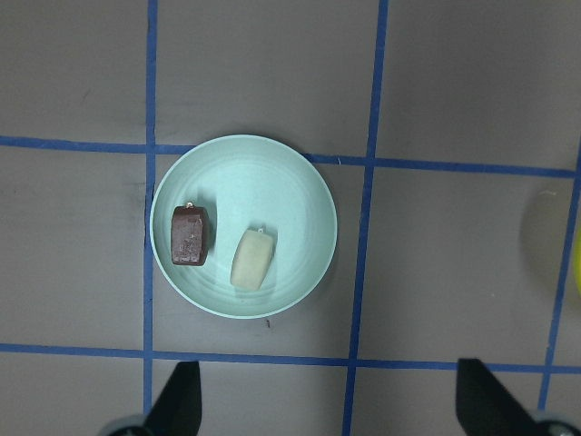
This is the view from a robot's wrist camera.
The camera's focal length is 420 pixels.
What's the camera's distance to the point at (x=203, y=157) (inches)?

17.7

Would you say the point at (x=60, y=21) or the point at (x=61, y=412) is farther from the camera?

point at (x=61, y=412)

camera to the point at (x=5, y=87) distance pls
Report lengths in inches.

17.5

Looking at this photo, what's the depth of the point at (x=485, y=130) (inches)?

18.4

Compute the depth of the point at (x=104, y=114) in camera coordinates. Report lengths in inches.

17.8

